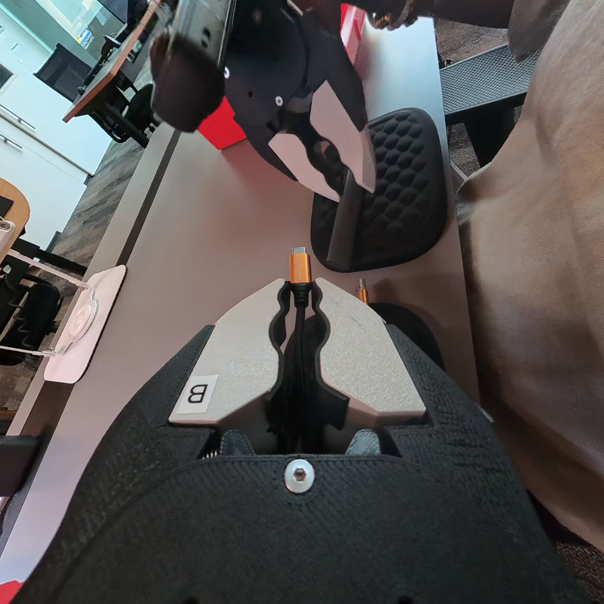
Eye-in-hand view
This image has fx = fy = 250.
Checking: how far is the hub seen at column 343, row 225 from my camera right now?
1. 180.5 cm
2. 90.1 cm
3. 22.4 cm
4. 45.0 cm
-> 3. 22.4 cm
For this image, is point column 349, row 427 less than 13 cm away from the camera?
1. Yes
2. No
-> 1. Yes
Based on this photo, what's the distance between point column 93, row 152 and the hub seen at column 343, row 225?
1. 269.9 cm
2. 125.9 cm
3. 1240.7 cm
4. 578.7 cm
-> 4. 578.7 cm
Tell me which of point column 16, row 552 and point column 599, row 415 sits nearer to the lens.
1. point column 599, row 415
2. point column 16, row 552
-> 1. point column 599, row 415
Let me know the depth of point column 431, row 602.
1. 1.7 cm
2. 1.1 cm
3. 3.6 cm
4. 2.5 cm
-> 3. 3.6 cm
